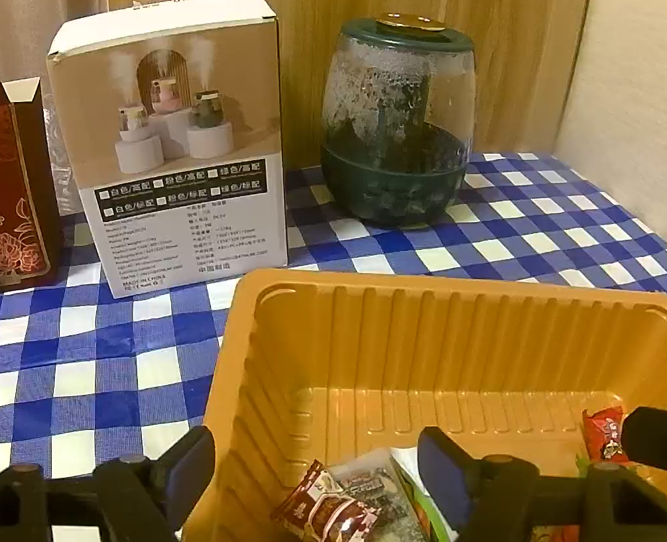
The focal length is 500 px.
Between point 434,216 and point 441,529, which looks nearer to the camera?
point 441,529

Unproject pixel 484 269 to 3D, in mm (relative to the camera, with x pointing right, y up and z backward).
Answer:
(121, 3, -384)

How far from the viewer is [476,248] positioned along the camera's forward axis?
0.407 meters

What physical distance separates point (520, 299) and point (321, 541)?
0.165m

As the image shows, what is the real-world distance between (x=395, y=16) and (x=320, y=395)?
11.43 inches

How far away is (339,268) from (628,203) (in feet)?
1.220

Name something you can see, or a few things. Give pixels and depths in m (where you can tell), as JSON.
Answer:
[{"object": "orange plastic tray", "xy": [435, 321], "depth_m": 0.265}, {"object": "red wrapped snack", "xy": [331, 516], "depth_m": 0.185}, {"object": "green-based glass jar", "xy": [397, 122]}, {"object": "white product box", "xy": [179, 149], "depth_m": 0.286}]

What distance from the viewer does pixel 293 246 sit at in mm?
390

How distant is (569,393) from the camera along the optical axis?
286mm

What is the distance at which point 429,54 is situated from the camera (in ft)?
1.067

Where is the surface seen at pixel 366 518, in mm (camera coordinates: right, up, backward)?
(14, -100, -182)

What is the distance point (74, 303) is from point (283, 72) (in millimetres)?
264

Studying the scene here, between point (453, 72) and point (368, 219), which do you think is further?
point (368, 219)

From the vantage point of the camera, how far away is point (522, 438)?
0.261m

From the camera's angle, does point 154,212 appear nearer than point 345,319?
No

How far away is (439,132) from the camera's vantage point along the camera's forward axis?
0.362 meters

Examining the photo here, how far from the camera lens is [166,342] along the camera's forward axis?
0.306 meters

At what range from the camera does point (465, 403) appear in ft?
0.918
